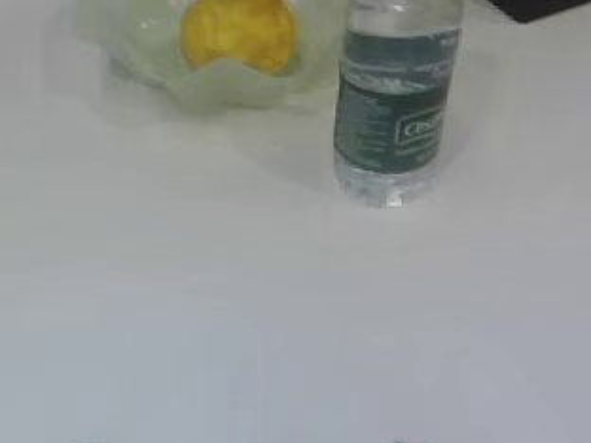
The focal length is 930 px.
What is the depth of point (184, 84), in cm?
56.5
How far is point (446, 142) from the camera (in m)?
0.583
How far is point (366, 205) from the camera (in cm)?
54.5
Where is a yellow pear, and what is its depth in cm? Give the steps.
Position in the image: (241, 21)
Opposite edges: (194, 4), (285, 4)
Apparent size = 285 - 194 = 91 px
True size ≈ 5.8 cm
Distance = focal length * true size / apparent size = 930 * 5.8 / 91 = 59.3 cm
